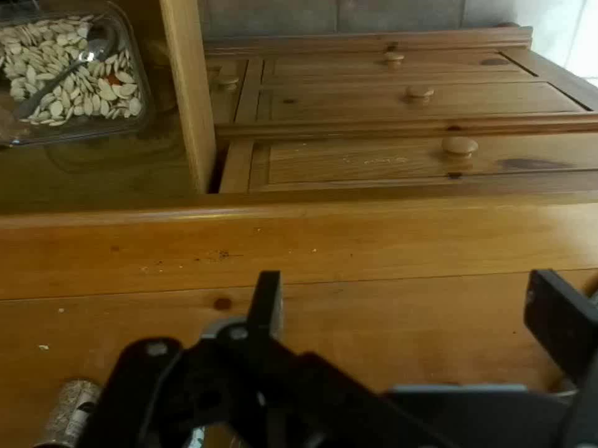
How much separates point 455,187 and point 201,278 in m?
0.25

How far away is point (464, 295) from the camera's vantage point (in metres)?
0.46

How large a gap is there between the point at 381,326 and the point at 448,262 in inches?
4.04

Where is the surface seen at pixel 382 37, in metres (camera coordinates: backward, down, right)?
(-1.023, -0.421, 0.189)

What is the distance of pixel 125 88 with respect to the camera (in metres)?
0.52

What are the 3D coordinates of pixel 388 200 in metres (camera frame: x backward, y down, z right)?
(-0.396, -0.021, 0.078)

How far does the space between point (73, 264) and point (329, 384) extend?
38.5cm

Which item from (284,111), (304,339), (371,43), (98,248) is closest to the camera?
(98,248)

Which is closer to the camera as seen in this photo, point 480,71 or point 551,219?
point 551,219

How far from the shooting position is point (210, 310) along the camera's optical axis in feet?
1.49

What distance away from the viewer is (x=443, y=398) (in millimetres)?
92

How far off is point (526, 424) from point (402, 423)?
28 millimetres

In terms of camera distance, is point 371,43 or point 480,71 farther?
point 371,43

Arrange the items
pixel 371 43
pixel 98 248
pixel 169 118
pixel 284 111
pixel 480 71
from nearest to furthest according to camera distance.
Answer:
pixel 98 248
pixel 169 118
pixel 284 111
pixel 480 71
pixel 371 43

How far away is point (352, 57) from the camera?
0.97m

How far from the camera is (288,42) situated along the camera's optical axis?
3.430 ft

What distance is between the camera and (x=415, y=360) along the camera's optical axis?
0.51 metres

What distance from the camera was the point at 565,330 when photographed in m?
0.13

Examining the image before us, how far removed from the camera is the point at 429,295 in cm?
45.5

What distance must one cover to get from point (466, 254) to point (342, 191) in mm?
134

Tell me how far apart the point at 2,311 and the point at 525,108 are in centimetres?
74.1

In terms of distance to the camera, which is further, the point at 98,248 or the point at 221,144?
the point at 221,144

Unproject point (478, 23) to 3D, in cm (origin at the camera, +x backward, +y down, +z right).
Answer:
(-112.5, -50.3, 44.9)
